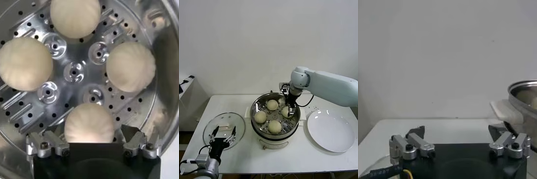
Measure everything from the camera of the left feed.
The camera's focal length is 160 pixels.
As the crow flies, the spot at x=84, y=35 to the bun at x=89, y=123 is 13 centimetres.
In this image, the depth of the spot at x=162, y=161 is roughly 42 centimetres.
The Euclidean distance from the spot at x=44, y=146 to the spot at x=175, y=62 measures 19 centimetres.
The distance from the camera to the spot at x=131, y=157 is 14 centimetres.
The distance from the camera to the spot at x=36, y=16 is 25 centimetres.
The Euclidean distance from the spot at x=36, y=16 to the spot at x=128, y=52 measures 15 centimetres.
